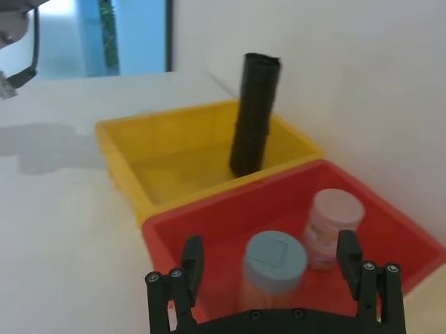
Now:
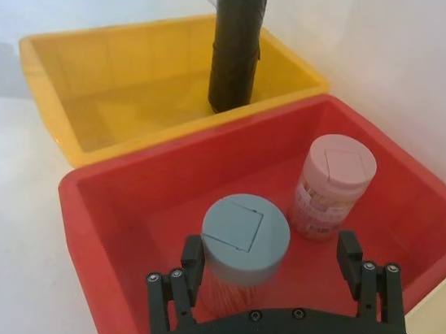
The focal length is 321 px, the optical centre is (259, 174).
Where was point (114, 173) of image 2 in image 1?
[176, 220]
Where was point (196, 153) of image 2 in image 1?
[230, 205]
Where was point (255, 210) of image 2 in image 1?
[281, 241]
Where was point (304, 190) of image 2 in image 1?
[312, 231]
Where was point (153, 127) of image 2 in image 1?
[188, 188]
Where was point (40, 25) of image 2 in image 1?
[92, 111]
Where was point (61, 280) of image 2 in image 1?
[130, 305]
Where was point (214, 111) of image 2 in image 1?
[235, 175]
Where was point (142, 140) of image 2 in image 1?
[194, 196]
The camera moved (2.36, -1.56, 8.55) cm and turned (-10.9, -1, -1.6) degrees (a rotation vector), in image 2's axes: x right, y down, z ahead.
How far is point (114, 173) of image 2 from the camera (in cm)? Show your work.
In image 1: (176, 220)
Lens distortion: small
Without the rotation = (176, 220) rotated by (10.9, 1, 1.6) degrees = (182, 156)
Parallax in x = 182 - 114 = 68 px
Pixels from centre = 182 - 259 = -77 px
Depth = (focal length × move right - pixels from centre × move ahead) / parallax = (321 × 2.36 - (-77) × 8.55) / 68 = (757.56 - (-658.35)) / 68 = 1415.91 / 68 = 20.8 cm
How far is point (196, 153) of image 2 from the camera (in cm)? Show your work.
In image 1: (230, 205)
Lens distortion: small
Without the rotation = (230, 205) rotated by (10.9, 1, 1.6) degrees = (236, 143)
Parallax in x = 236 - 196 = 40 px
Pixels from centre = 236 - 259 = -23 px
Depth = (focal length × move right - pixels from centre × move ahead) / parallax = (321 × 2.36 - (-23) × 8.55) / 40 = (757.56 - (-196.65)) / 40 = 954.21 / 40 = 23.9 cm
